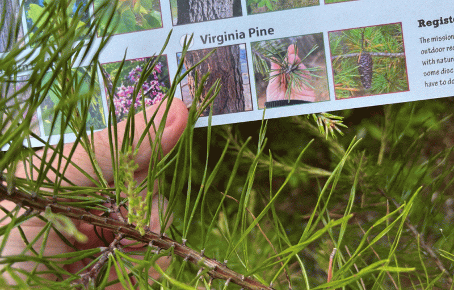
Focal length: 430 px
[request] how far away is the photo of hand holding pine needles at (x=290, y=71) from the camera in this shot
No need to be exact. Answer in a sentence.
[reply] The distance from the camera to the photo of hand holding pine needles at (x=290, y=71) is 24 cm.
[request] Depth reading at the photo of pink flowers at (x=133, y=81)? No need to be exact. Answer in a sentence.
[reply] The range from the camera to the photo of pink flowers at (x=133, y=81) is 24 cm.
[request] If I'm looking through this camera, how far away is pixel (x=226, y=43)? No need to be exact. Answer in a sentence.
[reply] From where the picture was taken, pixel (x=226, y=43) is about 24 cm away.
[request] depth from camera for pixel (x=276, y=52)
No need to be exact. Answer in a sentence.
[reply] Relative to the camera, pixel (x=276, y=52) sits at a depth of 24 cm.
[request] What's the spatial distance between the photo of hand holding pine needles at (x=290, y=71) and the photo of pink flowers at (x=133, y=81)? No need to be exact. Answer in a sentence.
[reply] The segment joining the photo of hand holding pine needles at (x=290, y=71) and the photo of pink flowers at (x=133, y=81) has a length of 9 cm.
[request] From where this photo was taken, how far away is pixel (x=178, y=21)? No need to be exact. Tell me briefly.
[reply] Looking through the camera, pixel (x=178, y=21) is about 24 cm away.
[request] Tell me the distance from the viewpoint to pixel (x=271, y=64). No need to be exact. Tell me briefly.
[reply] The z-distance from the camera to pixel (x=271, y=64) is 24 cm.
